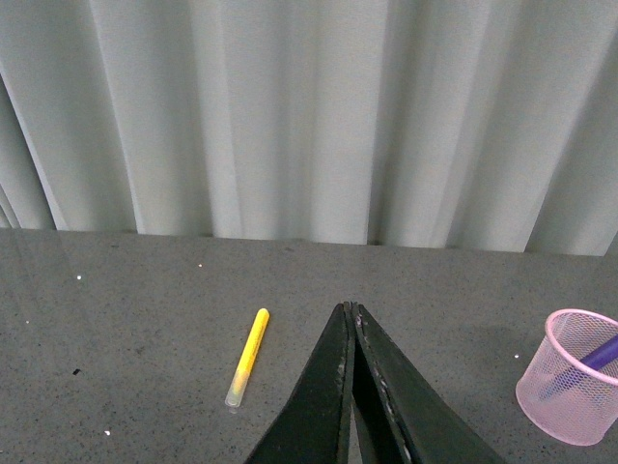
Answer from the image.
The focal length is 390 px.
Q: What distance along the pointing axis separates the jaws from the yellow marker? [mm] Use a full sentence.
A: Projected onto the approach axis, the distance from the fingertips to the yellow marker comes to 213 mm.
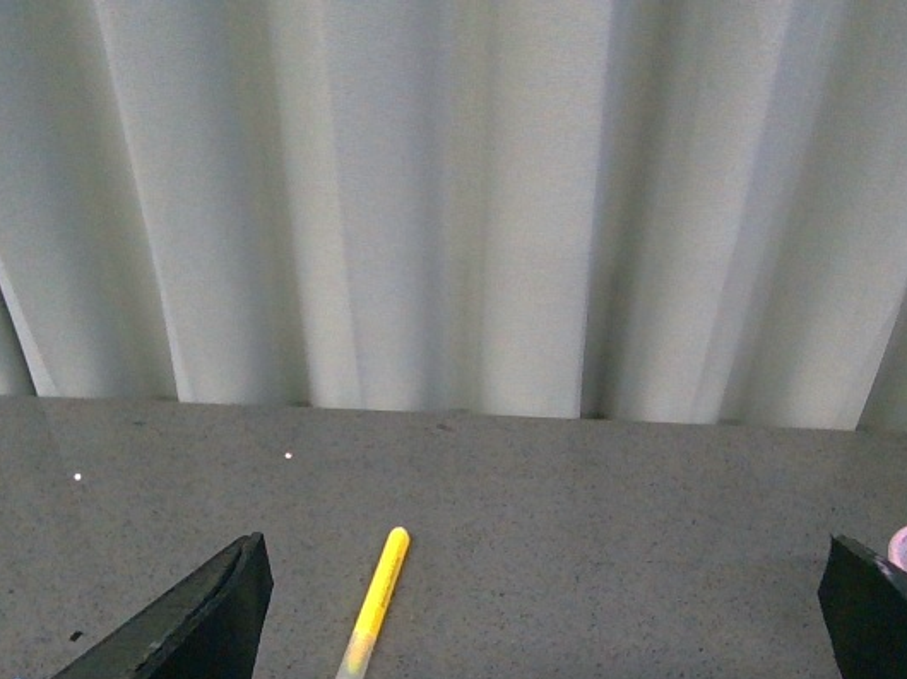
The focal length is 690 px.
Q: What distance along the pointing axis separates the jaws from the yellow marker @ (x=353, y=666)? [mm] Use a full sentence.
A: Projected onto the approach axis, the distance from the fingertips to the yellow marker comes to 198 mm.
